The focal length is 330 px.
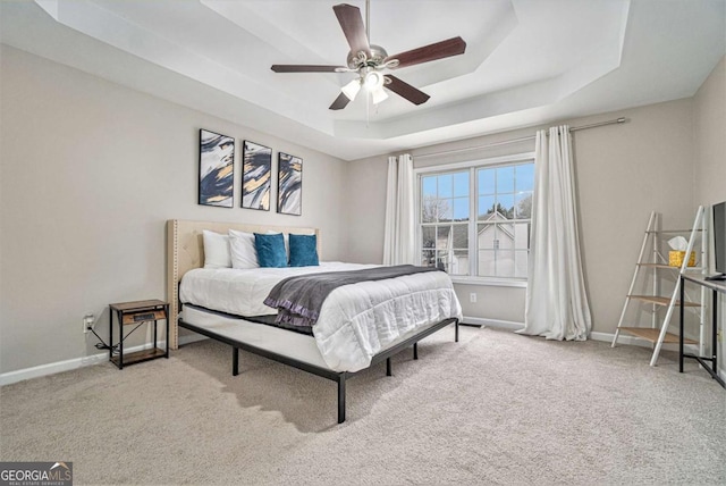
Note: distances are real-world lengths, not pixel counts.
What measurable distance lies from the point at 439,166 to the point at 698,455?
3.89 meters

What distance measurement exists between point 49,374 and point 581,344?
4.89 metres

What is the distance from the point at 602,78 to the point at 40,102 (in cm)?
472

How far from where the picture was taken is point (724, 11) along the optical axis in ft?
6.77

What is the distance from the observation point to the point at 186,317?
3268 millimetres

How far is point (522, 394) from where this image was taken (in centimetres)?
233

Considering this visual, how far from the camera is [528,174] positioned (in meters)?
4.24

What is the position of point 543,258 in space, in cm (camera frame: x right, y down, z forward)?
(214, 18, 388)

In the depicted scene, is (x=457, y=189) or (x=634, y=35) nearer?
(x=634, y=35)

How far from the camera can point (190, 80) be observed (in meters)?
2.95

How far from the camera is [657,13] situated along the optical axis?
2096mm

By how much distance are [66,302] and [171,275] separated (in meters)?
0.82

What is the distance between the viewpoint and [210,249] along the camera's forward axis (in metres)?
3.50

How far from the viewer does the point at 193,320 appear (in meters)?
3.17

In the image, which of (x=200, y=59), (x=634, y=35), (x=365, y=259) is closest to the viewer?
(x=634, y=35)

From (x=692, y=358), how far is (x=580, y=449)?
2.27 metres

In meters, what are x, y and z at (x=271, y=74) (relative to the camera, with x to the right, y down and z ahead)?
(-0.96, -1.77, 3.46)

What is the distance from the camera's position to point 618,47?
2629mm

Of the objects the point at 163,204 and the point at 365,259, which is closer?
the point at 163,204

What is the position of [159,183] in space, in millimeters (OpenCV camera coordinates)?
(-2058, -602, 3324)

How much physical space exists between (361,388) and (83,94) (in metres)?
3.35

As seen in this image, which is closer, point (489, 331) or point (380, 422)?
point (380, 422)

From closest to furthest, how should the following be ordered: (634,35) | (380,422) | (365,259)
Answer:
(380,422)
(634,35)
(365,259)
